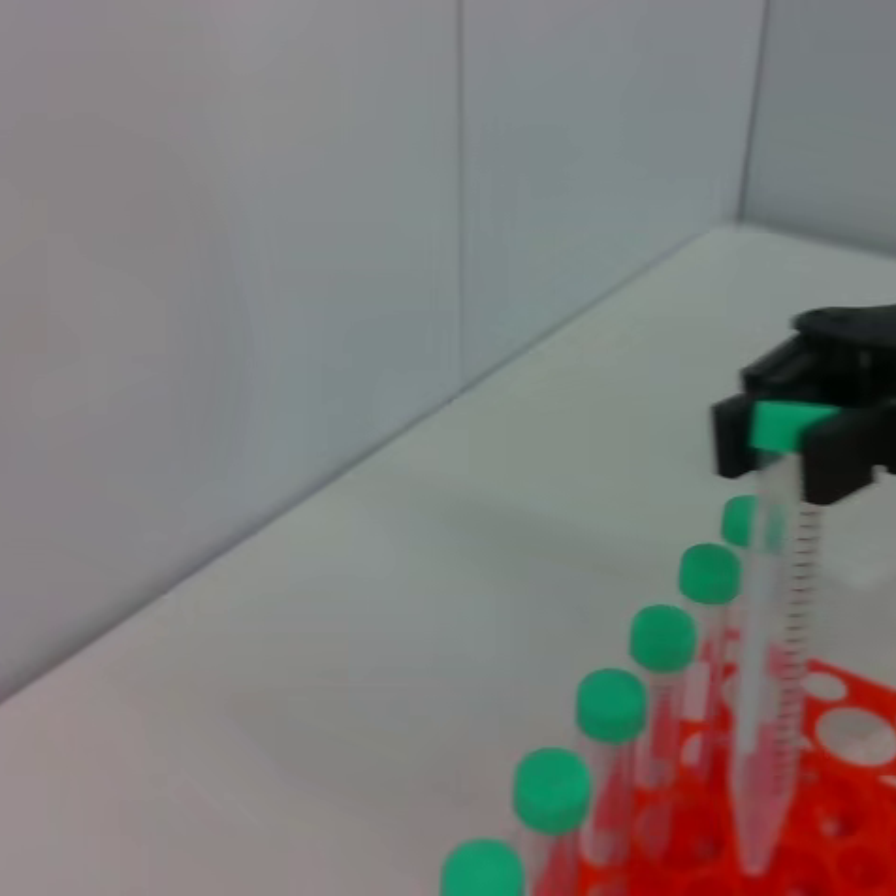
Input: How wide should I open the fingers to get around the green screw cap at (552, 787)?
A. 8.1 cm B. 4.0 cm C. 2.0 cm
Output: C
